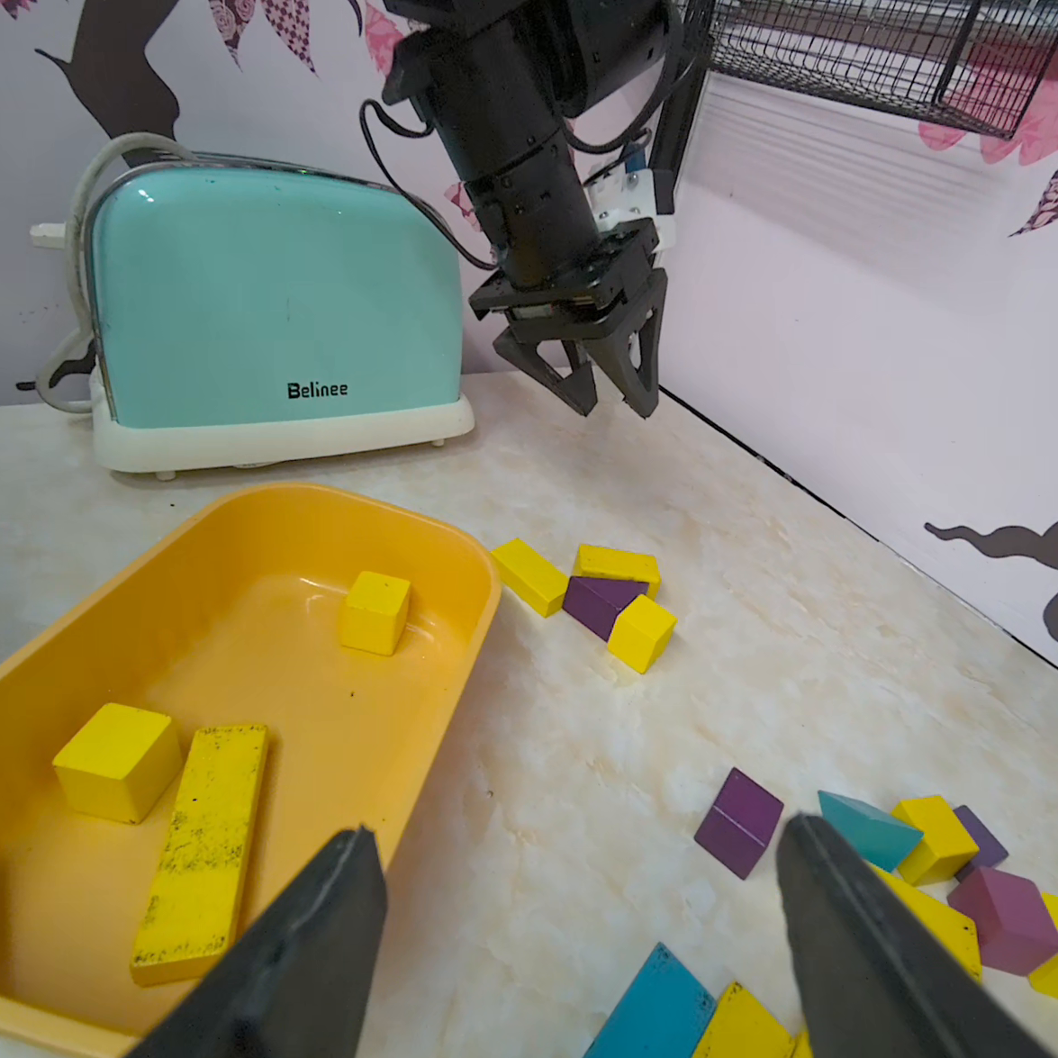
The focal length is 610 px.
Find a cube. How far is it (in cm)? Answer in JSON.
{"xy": [377, 604], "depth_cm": 34.0}
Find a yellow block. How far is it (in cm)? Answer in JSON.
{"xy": [185, 934], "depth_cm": 21.5}
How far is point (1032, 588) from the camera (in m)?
0.555
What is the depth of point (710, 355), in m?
0.769
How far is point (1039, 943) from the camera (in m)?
0.282
